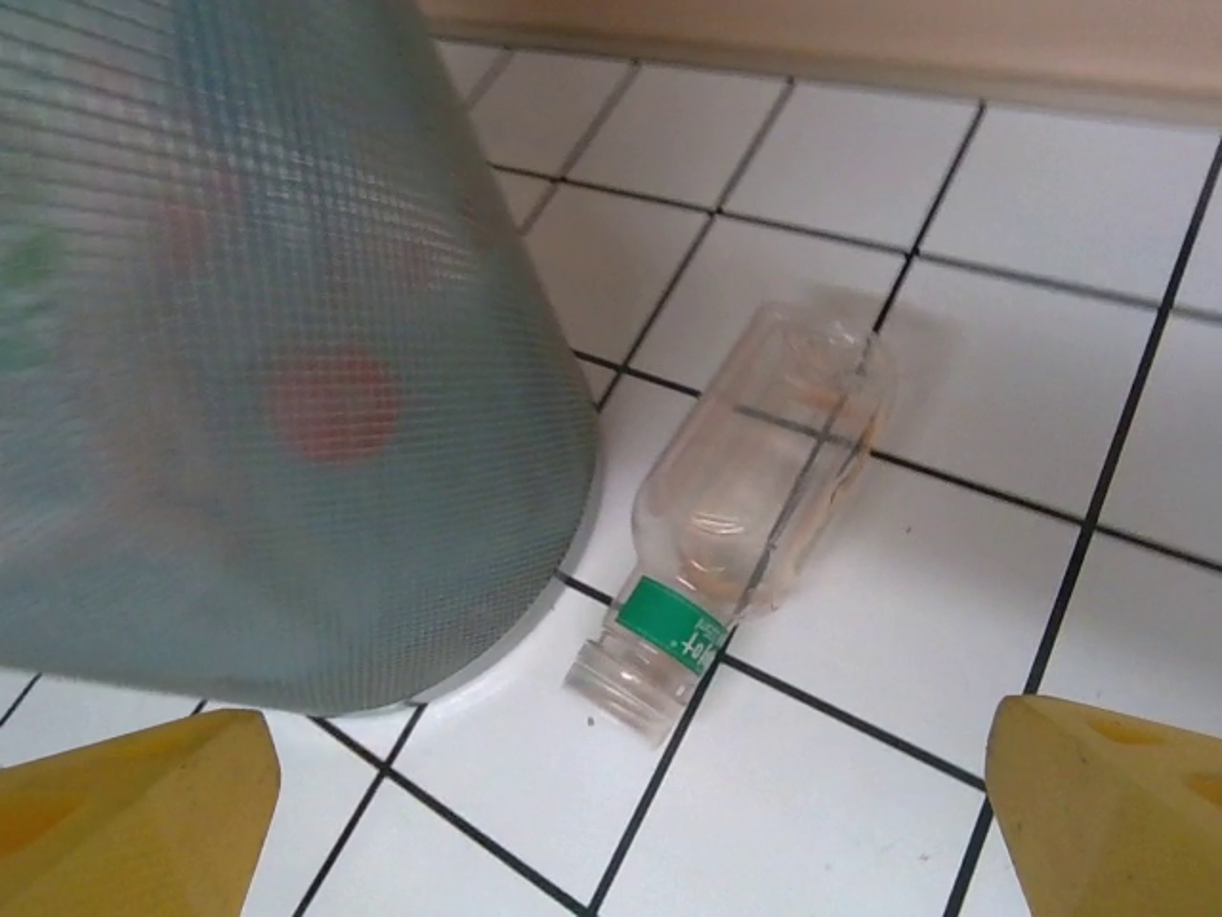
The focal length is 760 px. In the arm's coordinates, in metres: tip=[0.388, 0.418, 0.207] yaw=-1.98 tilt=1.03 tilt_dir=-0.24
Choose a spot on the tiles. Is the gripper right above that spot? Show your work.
Tiles: at (955, 363)
Going straight down, the gripper lands at: (779, 851)
Gap right in the image ≈ 0.094 m
Gap up in the image ≈ 0.177 m
Image right, in the arm's axes = (cos(yaw), sin(yaw)) = (cos(-1.98), sin(-1.98)) = (-0.398, -0.917)
Image up, in the arm's axes = (-sin(yaw), cos(yaw)) = (0.917, -0.398)
Move = gap right · image right + gap up · image up = 0.094 · (-0.398, -0.917) + 0.177 · (0.917, -0.398) = (0.125, -0.157) m
Goal = tip + move = (0.388, 0.418) + (0.125, -0.157) = (0.513, 0.261) m
Length of the move = √(0.125² + (-0.157)²) = 0.201 m
Lined up (within 0.02 m)? 0.201 ≥ 0.02, so no
